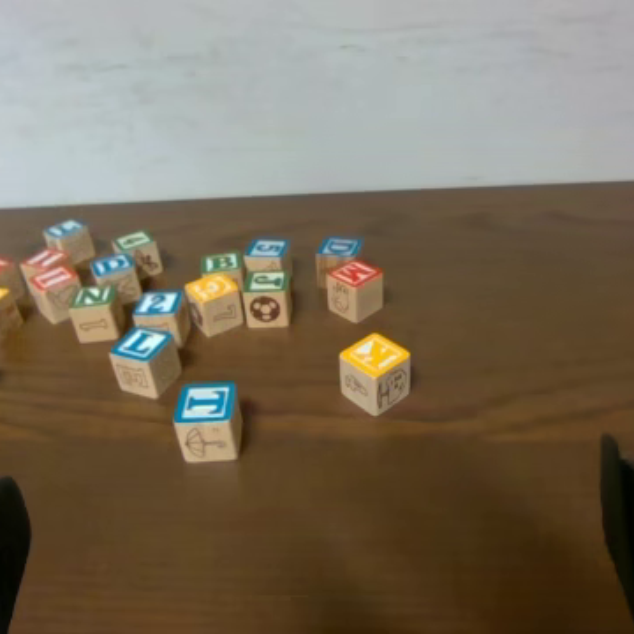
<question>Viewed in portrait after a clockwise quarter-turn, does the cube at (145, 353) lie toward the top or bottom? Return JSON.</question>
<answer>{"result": "top"}</answer>
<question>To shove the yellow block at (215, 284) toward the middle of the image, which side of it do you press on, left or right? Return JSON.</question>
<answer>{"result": "left"}</answer>
